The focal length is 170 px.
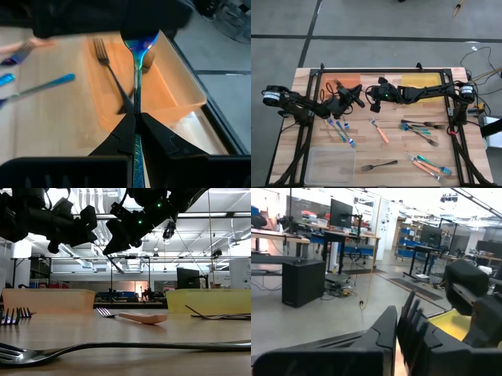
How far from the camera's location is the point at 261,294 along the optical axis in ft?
8.264

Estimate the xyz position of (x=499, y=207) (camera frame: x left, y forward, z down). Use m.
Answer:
(-3.329, 4.435, -2.039)

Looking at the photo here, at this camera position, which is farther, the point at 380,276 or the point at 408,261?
the point at 408,261

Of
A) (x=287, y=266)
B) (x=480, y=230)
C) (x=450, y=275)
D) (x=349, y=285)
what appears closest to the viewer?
(x=450, y=275)

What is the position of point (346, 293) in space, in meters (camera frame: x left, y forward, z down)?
(0.521, 3.032, 0.200)

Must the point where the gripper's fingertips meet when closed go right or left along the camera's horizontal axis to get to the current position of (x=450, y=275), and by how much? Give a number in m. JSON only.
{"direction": "right", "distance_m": 0.068}

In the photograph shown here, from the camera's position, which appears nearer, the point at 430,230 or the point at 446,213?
the point at 430,230

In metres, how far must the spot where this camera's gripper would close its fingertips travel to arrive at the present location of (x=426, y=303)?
3.323

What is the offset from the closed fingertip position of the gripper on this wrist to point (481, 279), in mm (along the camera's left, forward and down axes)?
(-89, 53, -23)

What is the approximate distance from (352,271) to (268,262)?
7.550 feet

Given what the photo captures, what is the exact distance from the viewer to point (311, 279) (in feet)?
7.991

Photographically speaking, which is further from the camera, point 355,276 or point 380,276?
point 380,276

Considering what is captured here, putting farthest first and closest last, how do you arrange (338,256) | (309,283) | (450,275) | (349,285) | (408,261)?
1. (408,261)
2. (338,256)
3. (349,285)
4. (309,283)
5. (450,275)

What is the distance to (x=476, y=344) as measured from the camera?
12.7cm

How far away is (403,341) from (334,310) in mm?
2439

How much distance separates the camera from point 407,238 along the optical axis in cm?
576.8

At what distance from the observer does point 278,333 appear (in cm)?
178.2

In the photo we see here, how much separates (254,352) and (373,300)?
180.0cm

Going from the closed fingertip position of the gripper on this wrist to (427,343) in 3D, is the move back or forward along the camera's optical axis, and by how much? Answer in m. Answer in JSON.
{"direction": "back", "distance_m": 0.049}

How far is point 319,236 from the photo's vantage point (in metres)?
3.084

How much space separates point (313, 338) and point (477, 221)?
5333 millimetres

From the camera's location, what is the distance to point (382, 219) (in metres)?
5.666

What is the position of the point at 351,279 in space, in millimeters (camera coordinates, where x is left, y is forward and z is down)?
(564, 3823, -52)

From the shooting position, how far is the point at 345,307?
8.471 ft

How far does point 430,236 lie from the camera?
4.342 metres

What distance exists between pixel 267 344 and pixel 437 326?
169.6cm

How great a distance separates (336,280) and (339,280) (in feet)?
0.206
